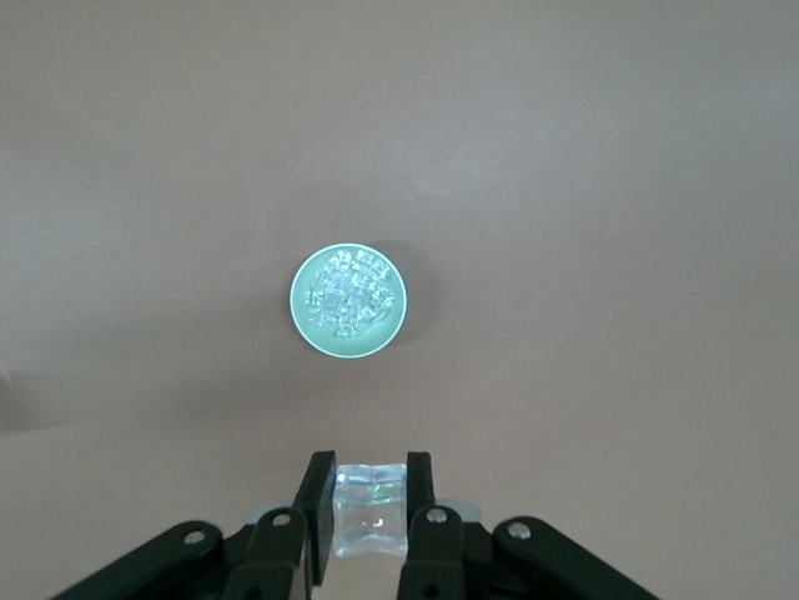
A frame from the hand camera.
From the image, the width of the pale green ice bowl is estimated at 5.3 inches.
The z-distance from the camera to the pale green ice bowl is 23.1 inches.
